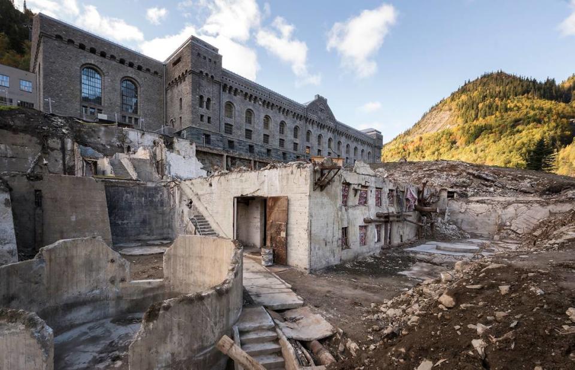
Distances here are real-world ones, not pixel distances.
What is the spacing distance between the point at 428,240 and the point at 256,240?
12419 millimetres

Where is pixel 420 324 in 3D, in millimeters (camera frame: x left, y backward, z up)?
(-2408, -4375, -2528)

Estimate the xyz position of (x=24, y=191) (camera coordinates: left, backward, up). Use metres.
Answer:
(11.23, -10.30, -0.27)

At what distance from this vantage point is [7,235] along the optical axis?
8492 mm

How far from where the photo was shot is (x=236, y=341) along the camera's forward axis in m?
4.77

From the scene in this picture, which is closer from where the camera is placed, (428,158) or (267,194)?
(267,194)

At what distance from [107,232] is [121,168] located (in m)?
7.22

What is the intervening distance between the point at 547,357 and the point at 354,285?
18.7ft

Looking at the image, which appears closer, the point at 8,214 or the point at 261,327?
the point at 261,327

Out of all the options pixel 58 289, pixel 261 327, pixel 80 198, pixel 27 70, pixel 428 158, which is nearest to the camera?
pixel 261 327

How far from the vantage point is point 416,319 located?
181 inches

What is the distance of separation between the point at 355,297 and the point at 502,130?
78809 millimetres

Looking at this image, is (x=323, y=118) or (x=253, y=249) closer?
(x=253, y=249)

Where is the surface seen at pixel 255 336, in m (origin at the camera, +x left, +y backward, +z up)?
(0.68, -5.09, -3.19)

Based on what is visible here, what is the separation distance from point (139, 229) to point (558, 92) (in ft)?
394

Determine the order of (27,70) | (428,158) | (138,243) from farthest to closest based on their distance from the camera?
(428,158) > (27,70) > (138,243)

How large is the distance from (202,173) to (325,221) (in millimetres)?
17252

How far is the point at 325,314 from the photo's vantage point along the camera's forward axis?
6.08 meters

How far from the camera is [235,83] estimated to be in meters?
34.8

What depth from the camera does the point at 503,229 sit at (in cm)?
1592

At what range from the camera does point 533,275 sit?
15.7ft

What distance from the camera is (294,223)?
31.3 ft

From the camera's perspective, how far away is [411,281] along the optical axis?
878cm
